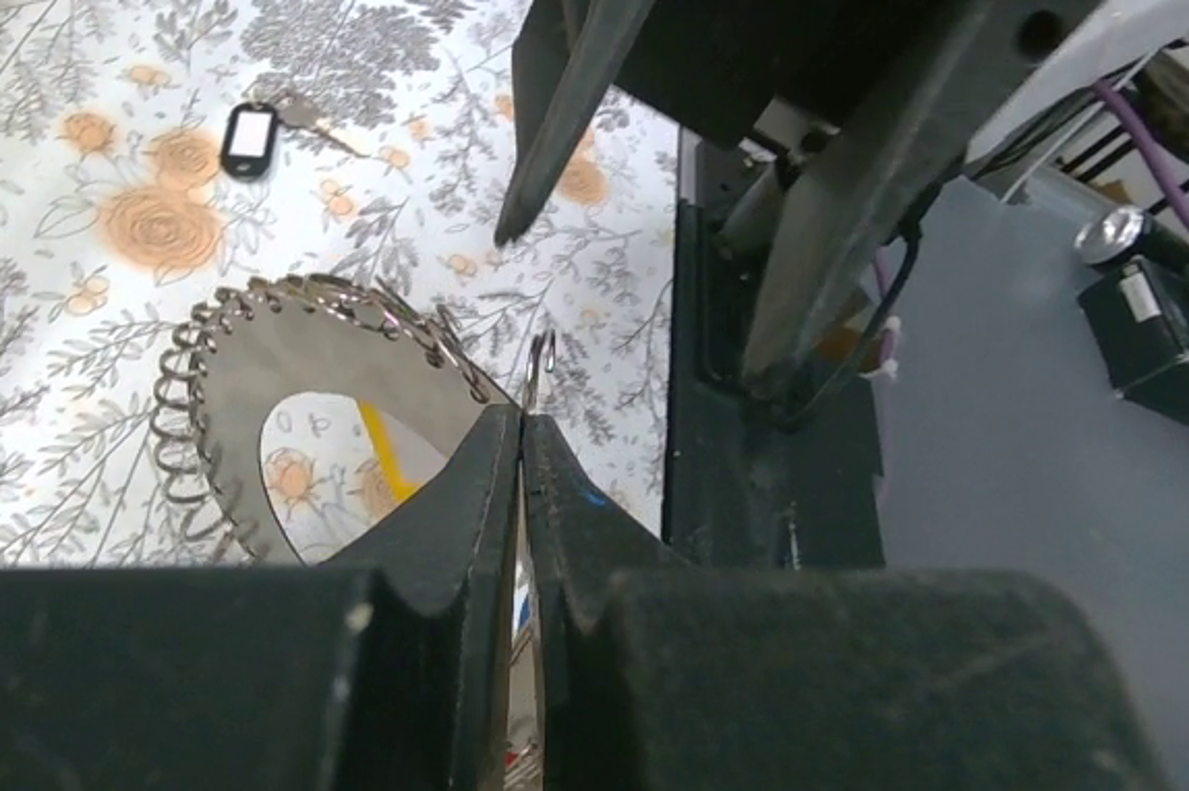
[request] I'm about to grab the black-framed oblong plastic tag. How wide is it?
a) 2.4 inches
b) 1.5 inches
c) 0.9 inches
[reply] c) 0.9 inches
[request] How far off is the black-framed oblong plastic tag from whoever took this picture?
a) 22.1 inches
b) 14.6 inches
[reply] b) 14.6 inches
